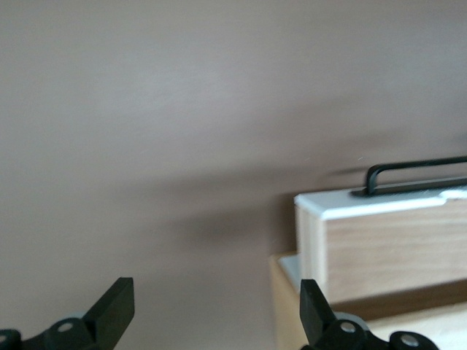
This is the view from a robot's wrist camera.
Would you say the handle at 370,189 is less than 20 inches from the gripper's fingertips? Reply YES or NO.
YES.

